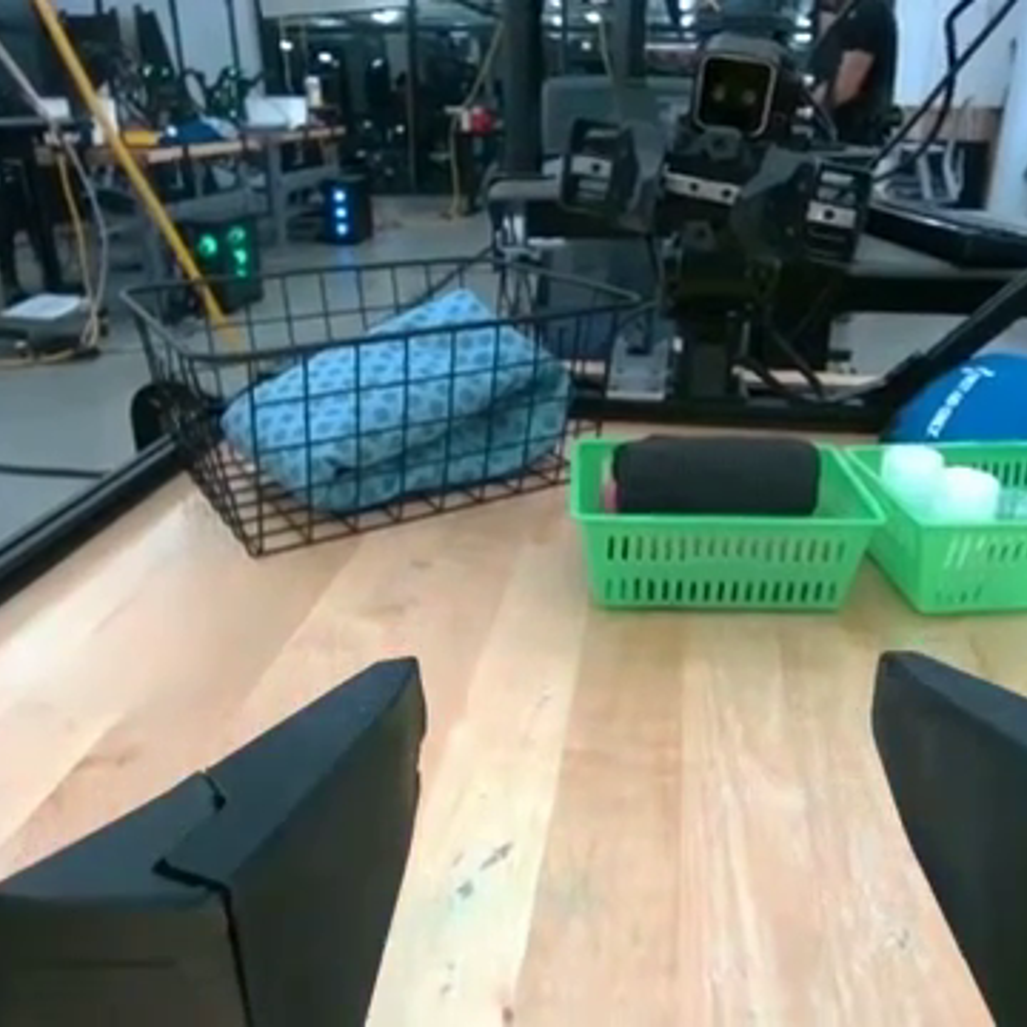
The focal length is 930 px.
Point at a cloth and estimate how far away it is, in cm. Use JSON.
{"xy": [417, 415], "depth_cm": 58.5}
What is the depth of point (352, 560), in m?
0.534
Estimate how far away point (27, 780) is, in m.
0.362
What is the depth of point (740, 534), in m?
0.456
